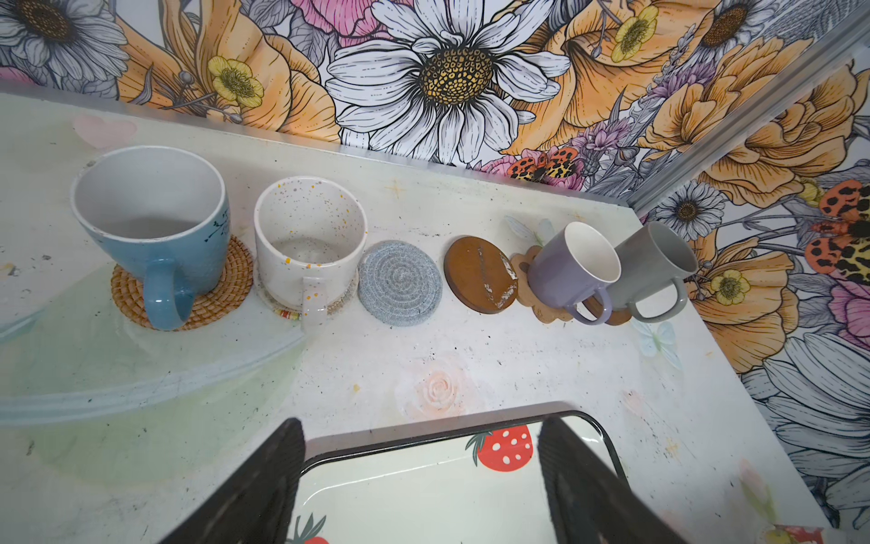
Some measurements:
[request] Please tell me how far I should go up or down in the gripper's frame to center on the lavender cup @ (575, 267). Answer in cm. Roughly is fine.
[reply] 8 centimetres down
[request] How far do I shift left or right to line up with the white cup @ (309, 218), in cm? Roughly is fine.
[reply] 11 centimetres to the left
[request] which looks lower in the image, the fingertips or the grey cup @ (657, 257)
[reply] the fingertips
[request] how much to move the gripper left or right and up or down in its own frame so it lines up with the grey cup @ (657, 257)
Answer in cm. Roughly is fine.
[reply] 31 centimetres to the right / 8 centimetres down
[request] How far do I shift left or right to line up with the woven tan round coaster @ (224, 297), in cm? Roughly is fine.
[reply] 19 centimetres to the left
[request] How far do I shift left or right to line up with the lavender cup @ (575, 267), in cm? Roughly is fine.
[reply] 19 centimetres to the right
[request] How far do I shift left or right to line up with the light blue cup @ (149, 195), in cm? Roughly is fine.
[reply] 21 centimetres to the left
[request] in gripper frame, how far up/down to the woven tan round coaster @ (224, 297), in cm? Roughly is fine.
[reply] 7 centimetres down
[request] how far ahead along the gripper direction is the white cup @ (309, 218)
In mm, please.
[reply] 238 millimetres
